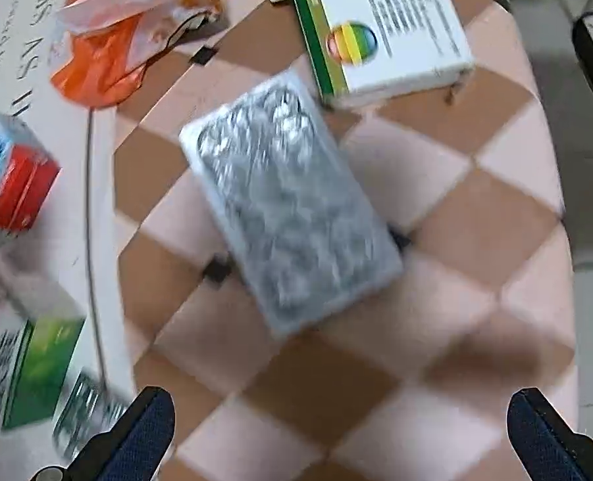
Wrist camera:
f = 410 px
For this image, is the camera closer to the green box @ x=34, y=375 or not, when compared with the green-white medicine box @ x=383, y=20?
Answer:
No
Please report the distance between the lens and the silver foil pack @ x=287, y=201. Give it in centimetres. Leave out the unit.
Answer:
18.5
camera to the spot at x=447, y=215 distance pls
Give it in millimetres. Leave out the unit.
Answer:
167
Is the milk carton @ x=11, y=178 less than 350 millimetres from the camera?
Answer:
Yes
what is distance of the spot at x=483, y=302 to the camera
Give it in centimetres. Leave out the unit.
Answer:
15.9
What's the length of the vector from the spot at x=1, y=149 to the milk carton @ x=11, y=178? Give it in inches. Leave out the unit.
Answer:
1.0
